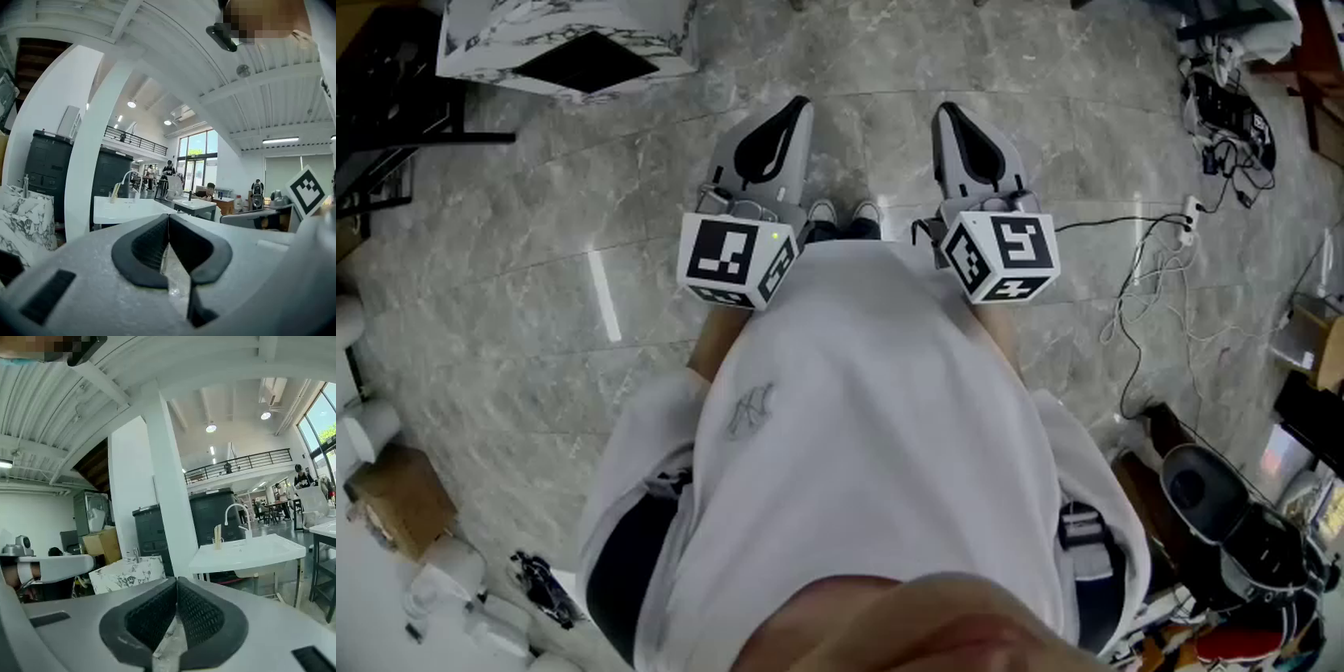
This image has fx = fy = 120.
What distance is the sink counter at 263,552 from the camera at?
2.0 ft

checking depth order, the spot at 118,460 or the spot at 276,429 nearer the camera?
The spot at 118,460

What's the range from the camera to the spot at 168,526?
3.4 ft

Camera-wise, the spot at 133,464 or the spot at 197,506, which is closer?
The spot at 197,506

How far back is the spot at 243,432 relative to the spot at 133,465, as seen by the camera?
9.9 ft

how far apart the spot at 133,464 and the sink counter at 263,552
7.3 ft

